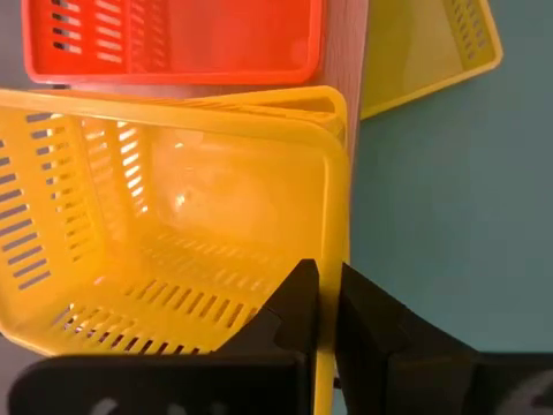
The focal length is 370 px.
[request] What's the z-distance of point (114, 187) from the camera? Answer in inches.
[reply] 7.5 inches
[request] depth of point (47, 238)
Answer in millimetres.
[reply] 171 millimetres
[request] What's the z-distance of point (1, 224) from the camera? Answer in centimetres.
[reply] 15.5 centimetres
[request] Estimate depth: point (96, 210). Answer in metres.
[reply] 0.188 metres
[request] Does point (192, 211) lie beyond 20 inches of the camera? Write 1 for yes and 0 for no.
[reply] 0
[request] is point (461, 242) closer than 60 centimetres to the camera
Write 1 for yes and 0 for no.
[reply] 1
